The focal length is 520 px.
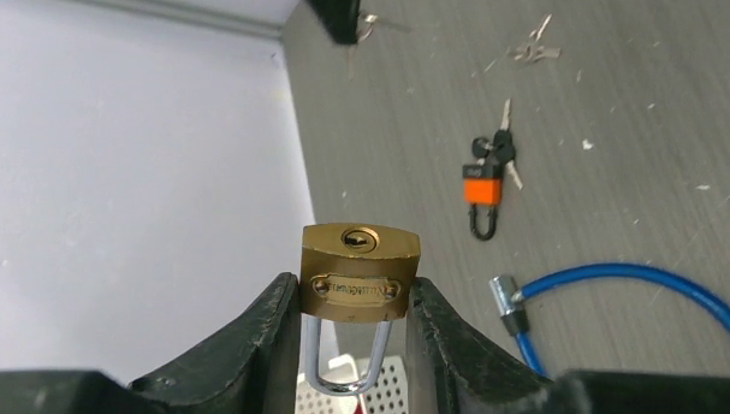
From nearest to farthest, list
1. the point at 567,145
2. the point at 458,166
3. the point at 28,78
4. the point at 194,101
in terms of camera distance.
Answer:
the point at 567,145, the point at 458,166, the point at 28,78, the point at 194,101

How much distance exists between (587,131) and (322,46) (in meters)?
0.531

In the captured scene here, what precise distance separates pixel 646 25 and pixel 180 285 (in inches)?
26.35

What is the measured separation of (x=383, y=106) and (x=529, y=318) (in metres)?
0.362

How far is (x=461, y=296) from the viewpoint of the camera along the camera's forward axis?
60.6 centimetres

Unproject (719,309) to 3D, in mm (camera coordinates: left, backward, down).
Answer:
(-258, -376, 75)

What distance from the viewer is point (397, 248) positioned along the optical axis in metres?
0.129

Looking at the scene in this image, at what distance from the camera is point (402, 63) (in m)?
0.704

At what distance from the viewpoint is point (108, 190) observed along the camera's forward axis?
0.772 meters

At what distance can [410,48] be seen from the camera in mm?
688

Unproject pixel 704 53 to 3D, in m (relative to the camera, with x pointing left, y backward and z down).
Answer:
(-0.255, -0.397, -0.115)

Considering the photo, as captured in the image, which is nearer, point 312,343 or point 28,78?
point 312,343

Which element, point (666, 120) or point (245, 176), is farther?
point (245, 176)

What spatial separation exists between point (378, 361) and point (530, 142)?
1.314ft

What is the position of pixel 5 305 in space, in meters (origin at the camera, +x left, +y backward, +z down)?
(0.464, -0.652, 0.126)

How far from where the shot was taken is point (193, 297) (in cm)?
77.7

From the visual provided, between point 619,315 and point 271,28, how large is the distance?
0.834 metres

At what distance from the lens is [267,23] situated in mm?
1021

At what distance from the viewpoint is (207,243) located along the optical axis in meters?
0.821

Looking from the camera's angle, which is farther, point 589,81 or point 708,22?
point 589,81

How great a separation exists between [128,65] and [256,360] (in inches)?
35.43

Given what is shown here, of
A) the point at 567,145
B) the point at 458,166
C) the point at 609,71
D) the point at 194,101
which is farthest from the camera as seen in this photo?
the point at 194,101

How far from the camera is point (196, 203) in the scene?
2.744 feet
